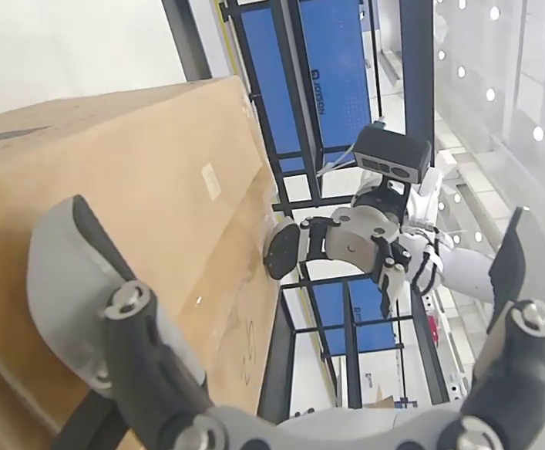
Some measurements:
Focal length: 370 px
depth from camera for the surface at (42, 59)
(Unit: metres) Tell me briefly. Looks like 0.34 m.
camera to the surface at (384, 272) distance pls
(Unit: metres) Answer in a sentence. It's roughly 0.34 m from the lens.
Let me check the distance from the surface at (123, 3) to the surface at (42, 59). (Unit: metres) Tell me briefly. 0.19 m or so.
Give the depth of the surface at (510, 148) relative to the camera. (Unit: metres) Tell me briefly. Around 5.30 m.
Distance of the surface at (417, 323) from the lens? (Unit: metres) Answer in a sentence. Its depth is about 1.59 m.
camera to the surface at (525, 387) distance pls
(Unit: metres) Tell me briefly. Depth: 0.06 m.
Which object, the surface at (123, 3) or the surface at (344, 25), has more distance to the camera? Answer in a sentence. The farther one is the surface at (344, 25).
